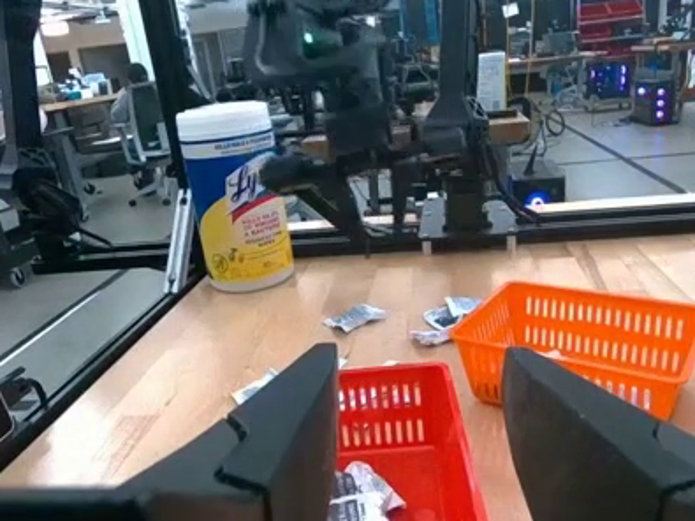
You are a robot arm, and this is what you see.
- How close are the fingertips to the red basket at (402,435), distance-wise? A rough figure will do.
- 12 inches
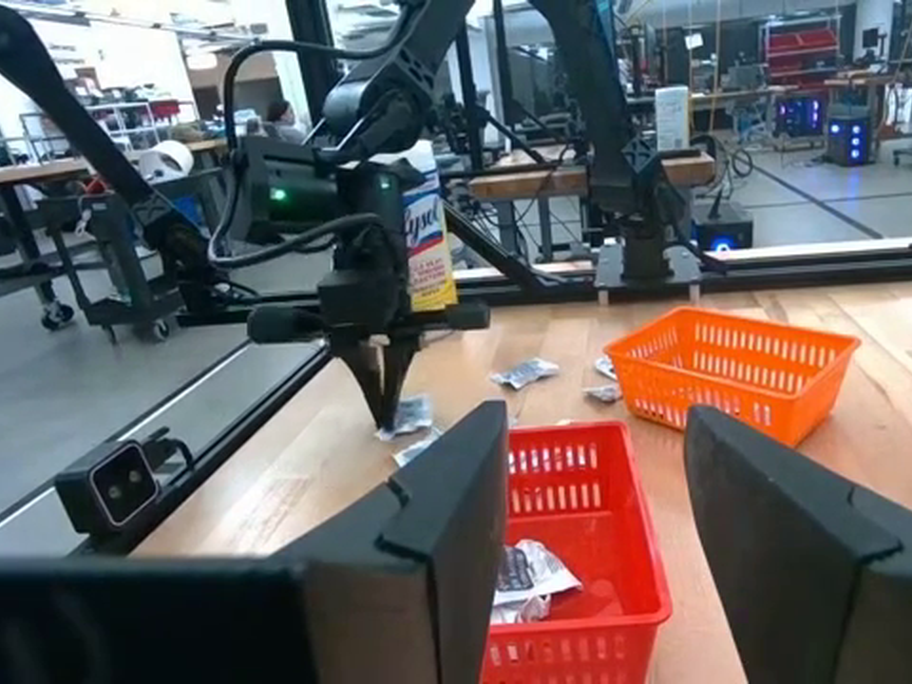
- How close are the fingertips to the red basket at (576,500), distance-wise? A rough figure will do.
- 12 inches
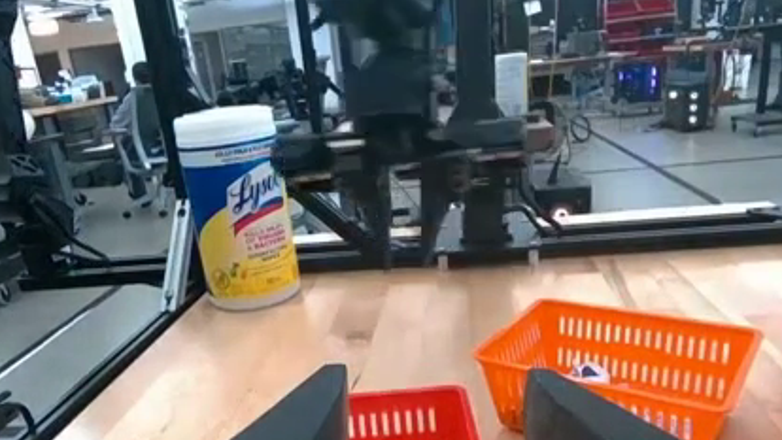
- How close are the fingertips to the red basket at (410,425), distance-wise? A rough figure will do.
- 11 inches
